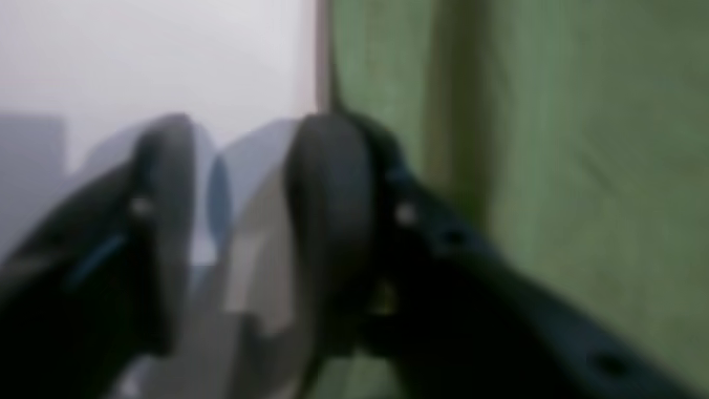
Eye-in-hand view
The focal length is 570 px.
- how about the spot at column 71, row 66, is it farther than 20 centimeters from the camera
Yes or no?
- no
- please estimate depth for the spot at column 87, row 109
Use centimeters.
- around 9.5 centimeters
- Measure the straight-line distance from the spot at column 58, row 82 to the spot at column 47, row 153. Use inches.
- around 0.5 inches
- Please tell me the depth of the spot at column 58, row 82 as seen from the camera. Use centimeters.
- around 9.3 centimeters
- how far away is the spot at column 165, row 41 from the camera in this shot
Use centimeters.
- around 9.6 centimeters
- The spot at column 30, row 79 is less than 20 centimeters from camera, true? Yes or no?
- yes
